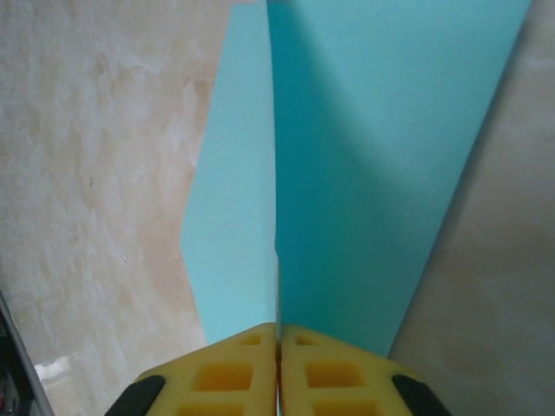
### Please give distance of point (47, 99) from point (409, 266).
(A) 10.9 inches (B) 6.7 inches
(A) 10.9 inches

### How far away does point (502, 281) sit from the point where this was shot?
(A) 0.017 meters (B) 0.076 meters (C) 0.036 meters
(B) 0.076 meters

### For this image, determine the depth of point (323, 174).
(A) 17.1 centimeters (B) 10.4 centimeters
(B) 10.4 centimeters

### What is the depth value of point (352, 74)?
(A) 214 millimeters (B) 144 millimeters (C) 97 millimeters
(C) 97 millimeters

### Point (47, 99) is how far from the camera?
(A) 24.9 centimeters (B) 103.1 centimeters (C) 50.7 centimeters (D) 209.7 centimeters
(A) 24.9 centimeters

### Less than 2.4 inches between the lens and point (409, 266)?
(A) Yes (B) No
(B) No

